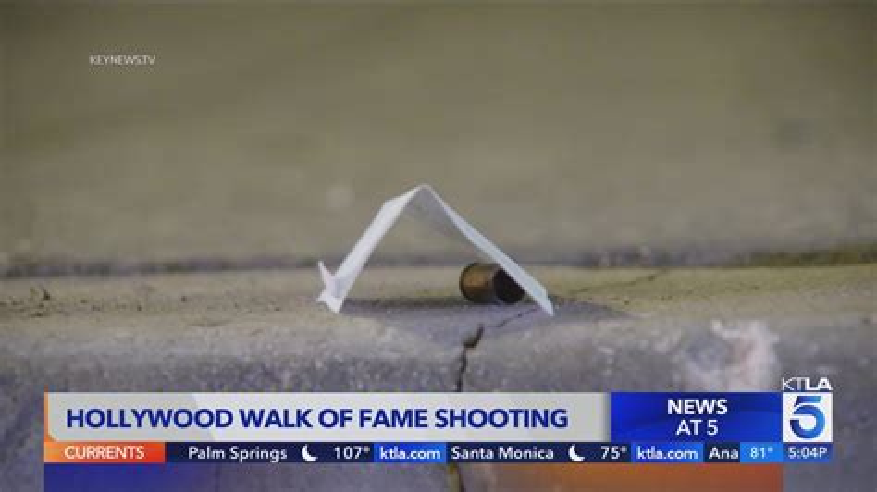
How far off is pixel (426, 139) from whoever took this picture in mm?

520

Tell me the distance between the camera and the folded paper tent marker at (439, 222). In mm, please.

376

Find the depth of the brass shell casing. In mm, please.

384

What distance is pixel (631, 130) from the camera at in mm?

513

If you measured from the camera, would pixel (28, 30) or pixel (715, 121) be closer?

pixel (28, 30)

